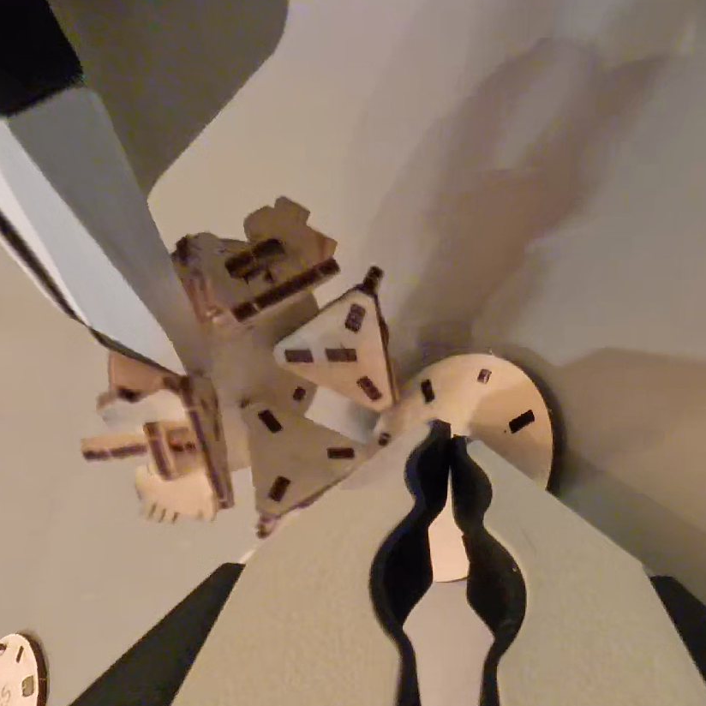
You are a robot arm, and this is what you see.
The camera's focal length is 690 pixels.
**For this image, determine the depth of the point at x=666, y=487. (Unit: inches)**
About 4.8 in from the camera.

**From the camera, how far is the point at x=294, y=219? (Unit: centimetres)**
I'd estimate 14.8 cm.

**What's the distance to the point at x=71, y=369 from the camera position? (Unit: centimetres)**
Approximately 31.5 cm.

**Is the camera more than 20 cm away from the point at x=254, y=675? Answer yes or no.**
No.

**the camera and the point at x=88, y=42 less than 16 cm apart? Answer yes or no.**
Yes.

